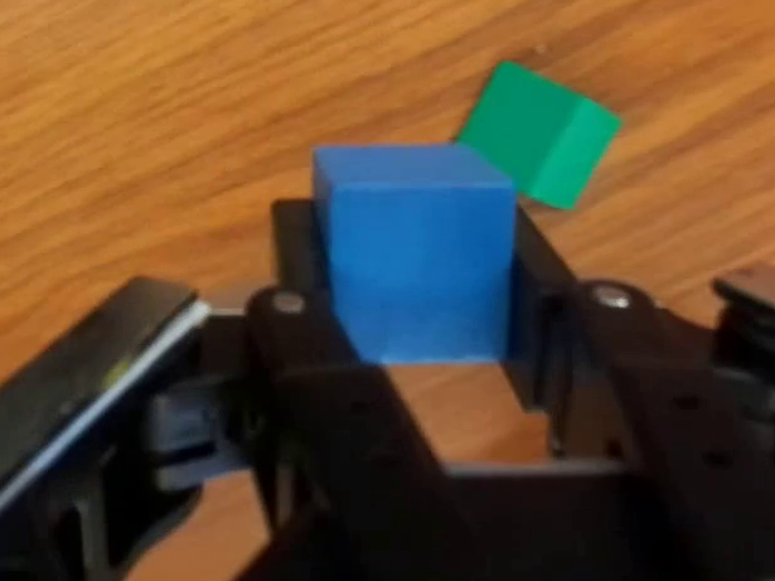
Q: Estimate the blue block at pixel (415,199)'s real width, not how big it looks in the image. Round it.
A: About 3cm
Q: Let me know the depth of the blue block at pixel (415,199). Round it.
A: About 14cm
